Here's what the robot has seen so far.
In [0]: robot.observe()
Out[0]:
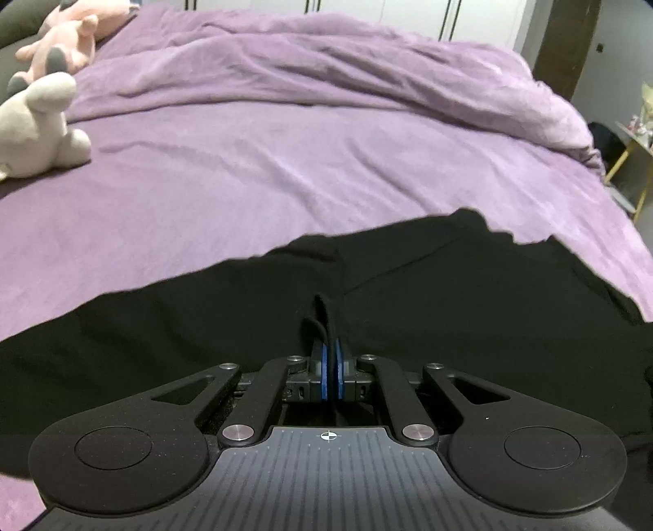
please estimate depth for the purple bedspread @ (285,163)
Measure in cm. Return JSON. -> {"answer_cm": 33.4}
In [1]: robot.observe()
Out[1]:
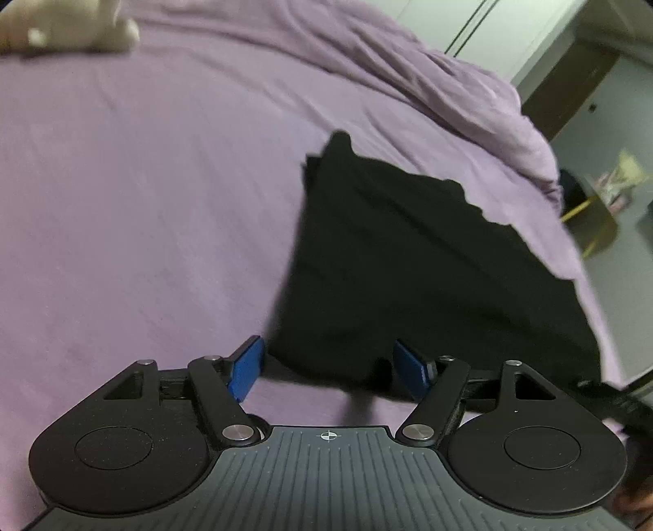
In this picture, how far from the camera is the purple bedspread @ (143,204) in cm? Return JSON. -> {"answer_cm": 17.0}
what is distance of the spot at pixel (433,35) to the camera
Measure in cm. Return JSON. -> {"answer_cm": 138.6}
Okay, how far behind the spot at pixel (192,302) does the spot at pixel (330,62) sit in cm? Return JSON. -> {"answer_cm": 35.8}
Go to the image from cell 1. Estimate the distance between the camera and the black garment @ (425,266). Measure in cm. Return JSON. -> {"answer_cm": 24.5}
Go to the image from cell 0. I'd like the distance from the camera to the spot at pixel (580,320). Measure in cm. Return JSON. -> {"answer_cm": 21.5}
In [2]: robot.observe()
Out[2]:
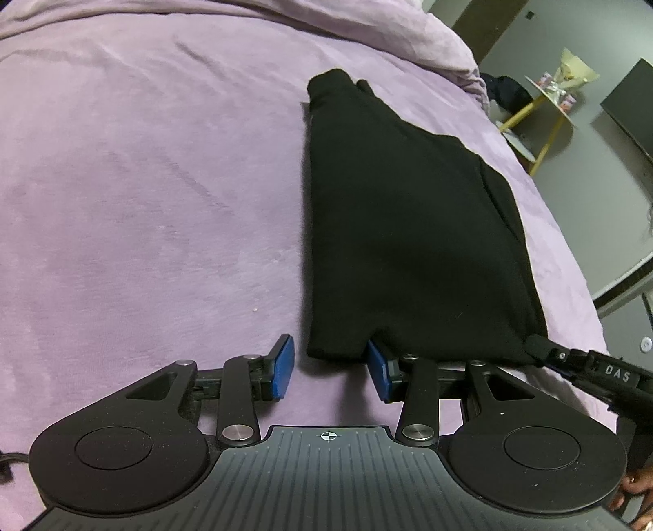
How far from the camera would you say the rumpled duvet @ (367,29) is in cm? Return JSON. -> {"answer_cm": 52.1}
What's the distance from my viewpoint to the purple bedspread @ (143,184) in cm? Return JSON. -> {"answer_cm": 16.5}
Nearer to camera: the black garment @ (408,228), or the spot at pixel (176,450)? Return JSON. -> {"answer": "spot at pixel (176,450)"}
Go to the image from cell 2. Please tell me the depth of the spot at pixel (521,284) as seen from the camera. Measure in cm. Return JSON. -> {"answer_cm": 22.7}
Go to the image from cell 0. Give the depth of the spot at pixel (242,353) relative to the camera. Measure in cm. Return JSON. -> {"answer_cm": 17.3}
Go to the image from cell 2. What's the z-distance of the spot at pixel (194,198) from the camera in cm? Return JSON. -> {"answer_cm": 17.6}
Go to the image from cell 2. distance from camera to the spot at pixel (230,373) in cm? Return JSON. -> {"answer_cm": 8.9}
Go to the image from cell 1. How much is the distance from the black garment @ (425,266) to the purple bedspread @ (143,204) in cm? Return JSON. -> {"answer_cm": 21.8}
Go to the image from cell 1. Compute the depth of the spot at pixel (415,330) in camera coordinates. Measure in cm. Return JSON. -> {"answer_cm": 19.6}
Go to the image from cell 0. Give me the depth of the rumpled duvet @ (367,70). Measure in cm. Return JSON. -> {"answer_cm": 49.0}
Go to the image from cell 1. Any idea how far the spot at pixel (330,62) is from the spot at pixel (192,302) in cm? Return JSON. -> {"answer_cm": 56.9}
